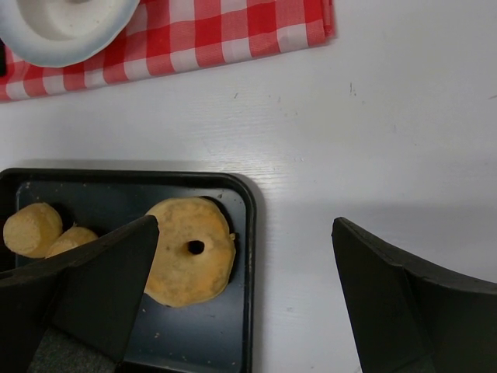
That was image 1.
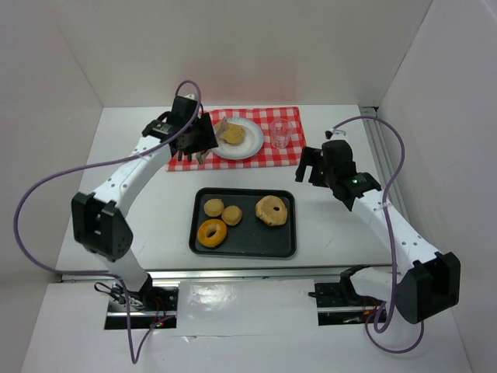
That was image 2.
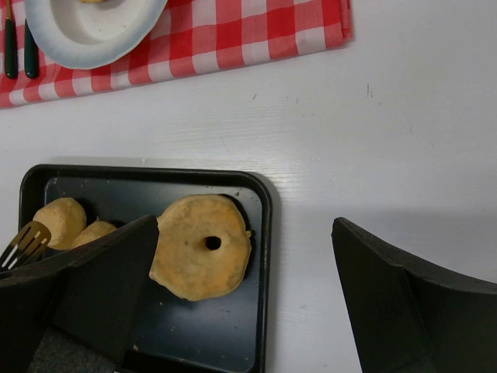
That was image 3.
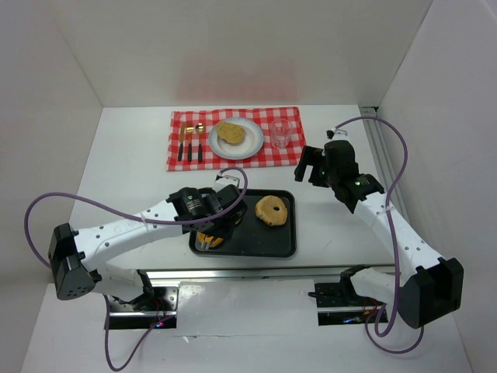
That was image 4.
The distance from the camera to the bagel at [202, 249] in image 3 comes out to 0.313 metres.
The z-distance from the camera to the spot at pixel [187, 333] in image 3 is 0.350 metres.
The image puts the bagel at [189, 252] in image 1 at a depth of 0.306 metres.
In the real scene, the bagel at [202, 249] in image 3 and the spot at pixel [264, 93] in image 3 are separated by 0.176 metres, point to point.
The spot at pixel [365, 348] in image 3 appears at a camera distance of 0.105 metres.
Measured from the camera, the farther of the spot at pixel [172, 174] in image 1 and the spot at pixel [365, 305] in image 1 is the spot at pixel [172, 174] in image 1.
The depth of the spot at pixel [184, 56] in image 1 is 0.316 metres.
